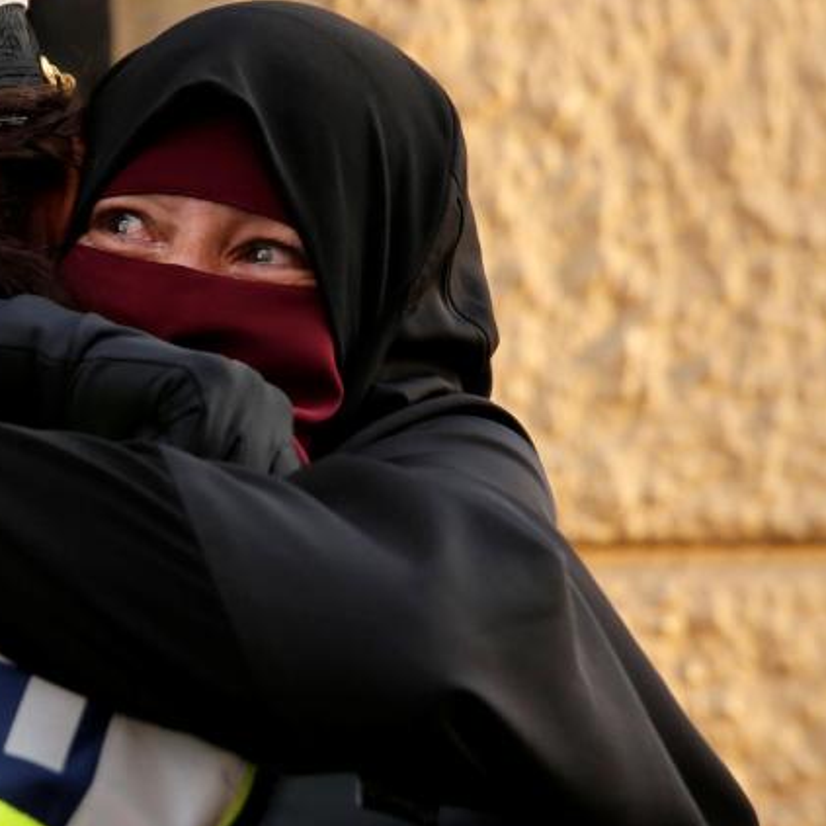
### Can you tell how far the maroon face covering near [215, 297] is from the camera? Answer in m. No need to be exact. Leave out the unit.
1.7

### What's the camera depth reading for the black flowing garment near [172, 541]? Answer in m. No need to be exact. Leave out the unit.
1.5

